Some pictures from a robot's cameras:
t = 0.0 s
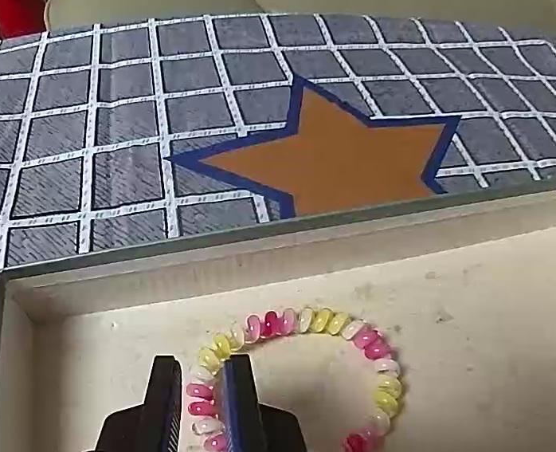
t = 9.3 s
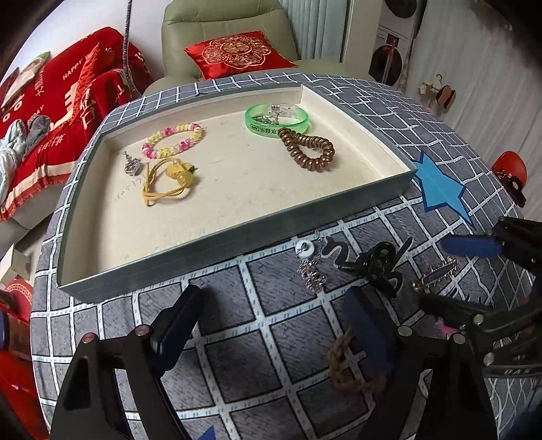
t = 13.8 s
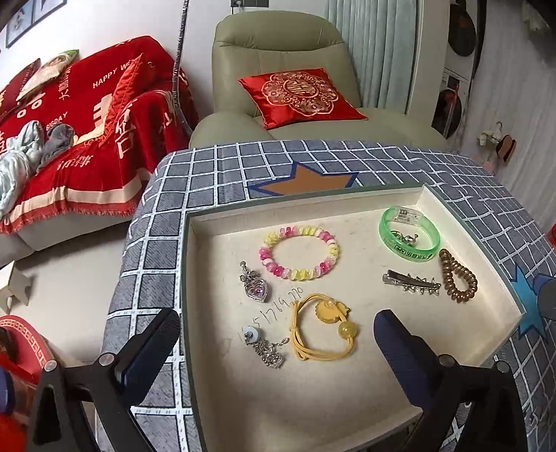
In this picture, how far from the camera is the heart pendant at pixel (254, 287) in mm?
179 millimeters

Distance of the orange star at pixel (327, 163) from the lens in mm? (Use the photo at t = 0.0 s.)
239 millimeters

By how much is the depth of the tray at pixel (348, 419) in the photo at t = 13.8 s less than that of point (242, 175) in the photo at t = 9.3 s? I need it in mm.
65 millimeters

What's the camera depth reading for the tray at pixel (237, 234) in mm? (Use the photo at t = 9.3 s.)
111 millimeters

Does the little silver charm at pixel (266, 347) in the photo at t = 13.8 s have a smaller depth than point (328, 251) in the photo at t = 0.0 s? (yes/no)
yes

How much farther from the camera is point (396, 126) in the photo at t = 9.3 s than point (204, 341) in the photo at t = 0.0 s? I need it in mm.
96 millimeters

